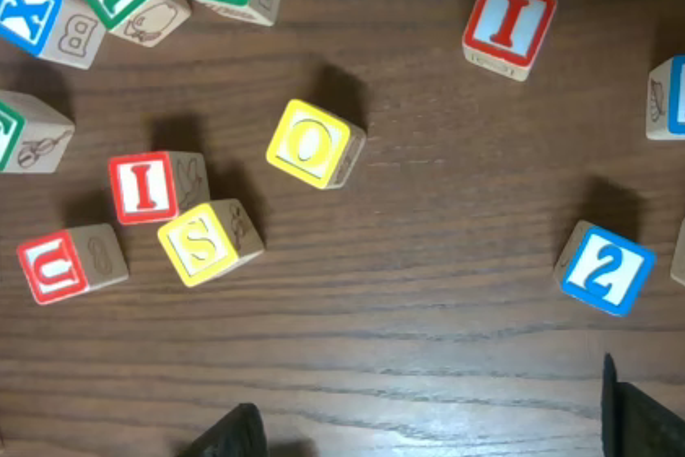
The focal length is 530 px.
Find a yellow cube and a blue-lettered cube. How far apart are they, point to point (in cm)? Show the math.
Yellow cube: at (316, 148), depth ≈ 22.3 cm
Blue-lettered cube: at (606, 264), depth ≈ 21.4 cm
Gap in the image plane ≈ 12.9 cm
Depth gap = 22.3 - 21.4 = 0.9 cm
Total distance = √(gap in the image plane² + depth gap²) = √(12.9² + 0.9²) = 12.9 cm
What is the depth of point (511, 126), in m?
0.241
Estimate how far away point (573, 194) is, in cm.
24.1
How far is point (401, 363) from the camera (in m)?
0.263
